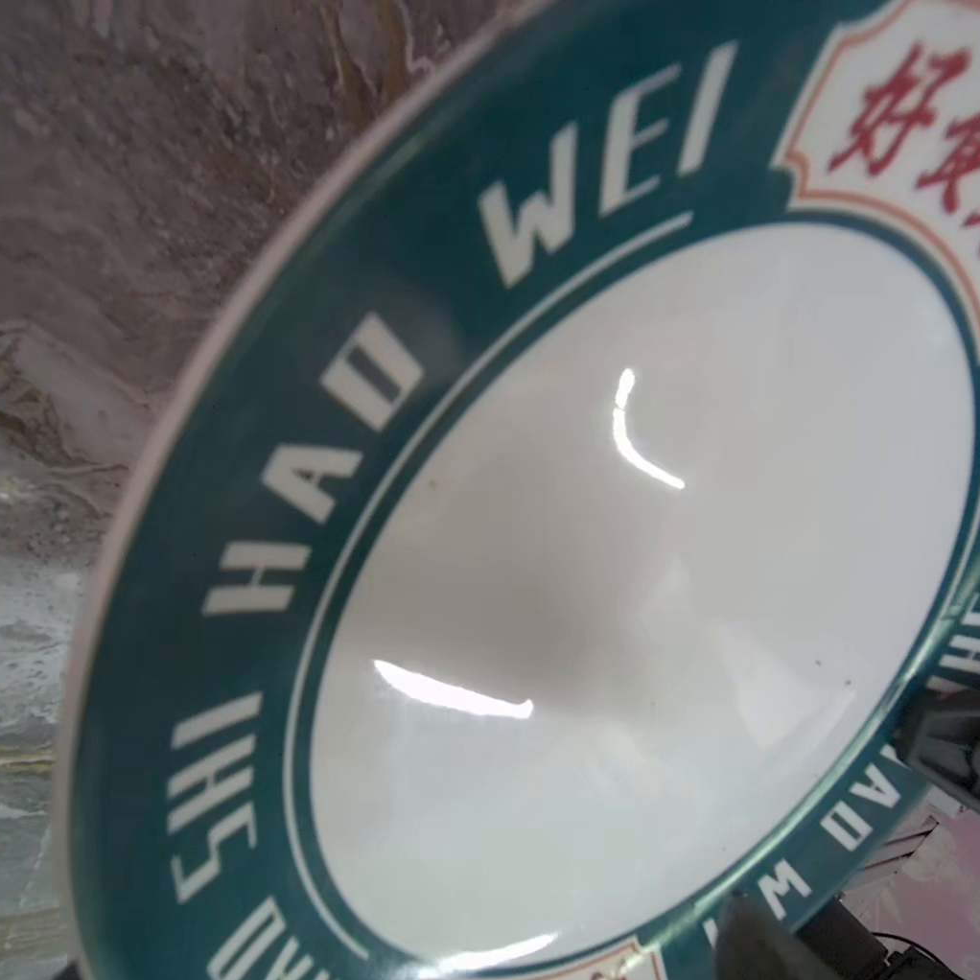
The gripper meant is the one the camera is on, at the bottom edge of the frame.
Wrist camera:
Question: What's the left-right separation from the fingertips to the white blue-rimmed plate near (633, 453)?
A) left by 2.5 cm
B) right by 2.5 cm
Answer: B)

Question: remaining end effector advance to the white blue-rimmed plate?
Answer: 1.8 cm

